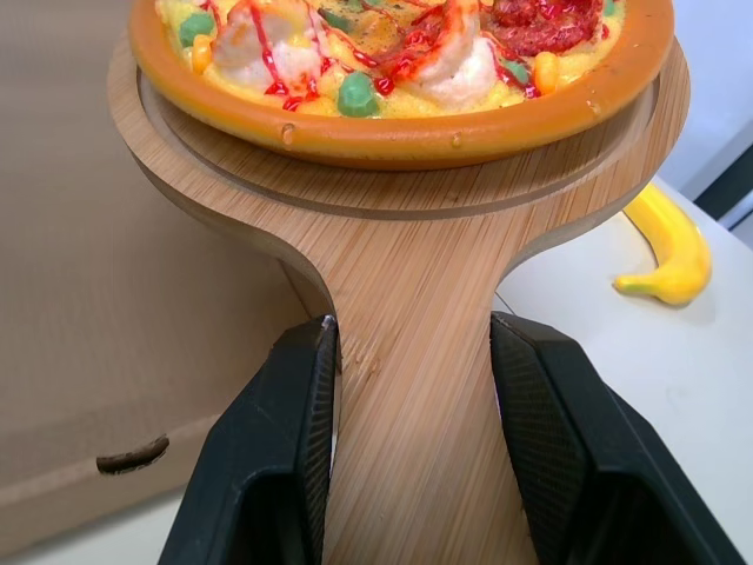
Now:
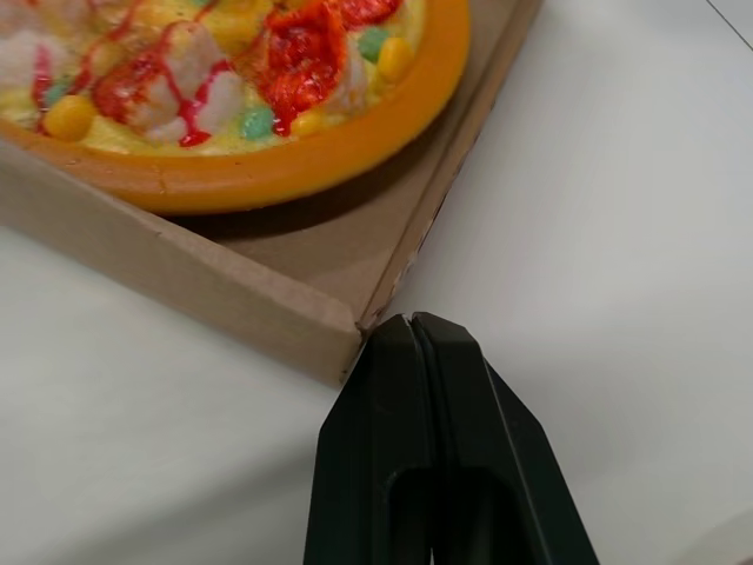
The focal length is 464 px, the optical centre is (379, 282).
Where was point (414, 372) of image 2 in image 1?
on the gripper
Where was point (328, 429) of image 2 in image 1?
on the gripper
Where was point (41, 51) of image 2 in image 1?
out of view
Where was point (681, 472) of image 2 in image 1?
out of view
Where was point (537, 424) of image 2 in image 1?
on the gripper
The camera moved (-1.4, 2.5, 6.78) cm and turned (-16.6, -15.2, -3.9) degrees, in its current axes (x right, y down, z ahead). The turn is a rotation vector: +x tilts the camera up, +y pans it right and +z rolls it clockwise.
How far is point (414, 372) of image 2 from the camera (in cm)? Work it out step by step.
Match in image 1: it moves with the camera, so can't triangulate
Depth by eye ≈ 7.0 cm
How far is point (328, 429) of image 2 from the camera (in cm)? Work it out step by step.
Match in image 1: it moves with the camera, so can't triangulate
Depth by eye ≈ 6.8 cm
